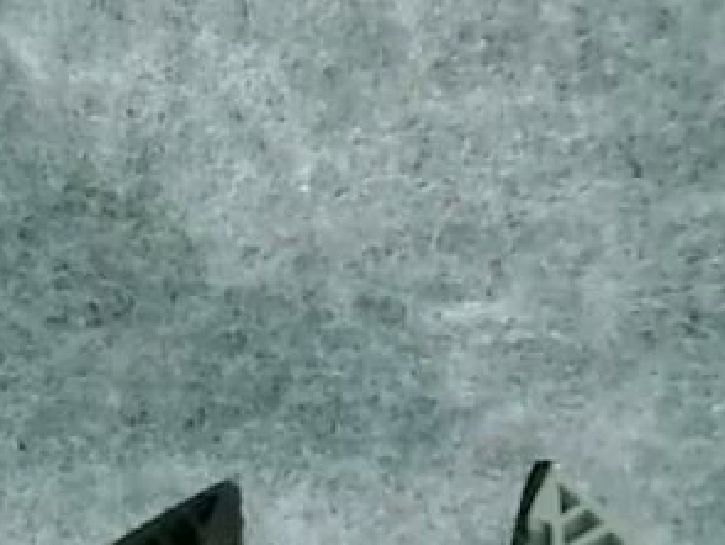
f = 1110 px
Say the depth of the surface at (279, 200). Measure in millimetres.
The depth is 137 millimetres.

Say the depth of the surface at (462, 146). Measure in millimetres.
The depth is 137 millimetres.

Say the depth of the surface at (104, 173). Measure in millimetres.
The depth is 136 millimetres.

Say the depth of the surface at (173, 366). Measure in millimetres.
The depth is 137 millimetres.

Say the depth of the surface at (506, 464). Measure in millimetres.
The depth is 139 millimetres.

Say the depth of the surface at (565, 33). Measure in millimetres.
The depth is 137 millimetres.

